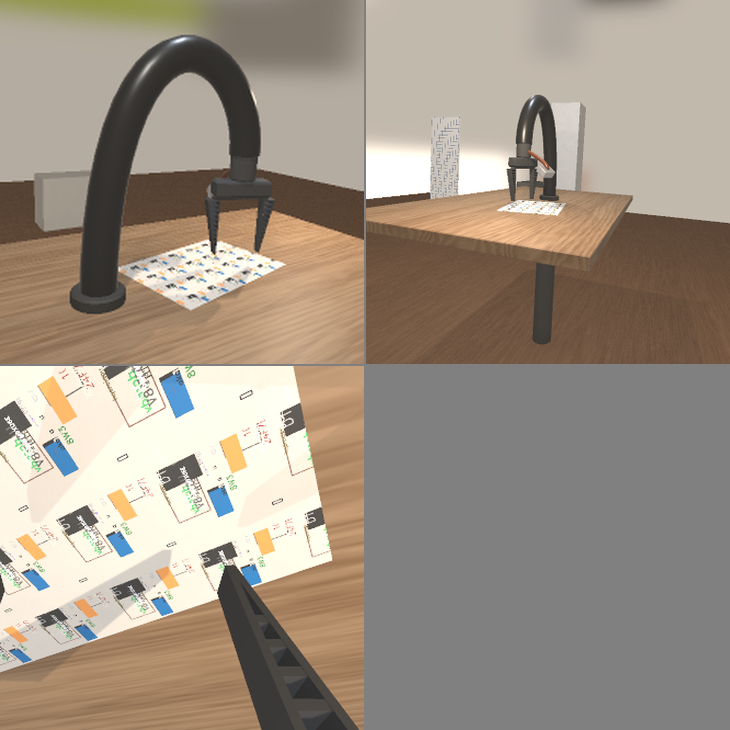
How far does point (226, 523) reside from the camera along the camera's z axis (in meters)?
0.161

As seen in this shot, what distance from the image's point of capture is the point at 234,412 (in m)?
0.128

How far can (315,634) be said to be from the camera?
0.228 m

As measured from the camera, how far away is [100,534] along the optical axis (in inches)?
6.01

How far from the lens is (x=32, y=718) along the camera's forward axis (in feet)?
0.849

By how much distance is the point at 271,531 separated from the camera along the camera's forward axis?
6.62 inches

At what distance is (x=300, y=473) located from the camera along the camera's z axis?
15.0 cm

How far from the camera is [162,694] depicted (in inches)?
10.06

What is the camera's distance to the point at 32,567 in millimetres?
159

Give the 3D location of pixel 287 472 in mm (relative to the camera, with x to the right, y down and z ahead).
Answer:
(44, -33, 149)
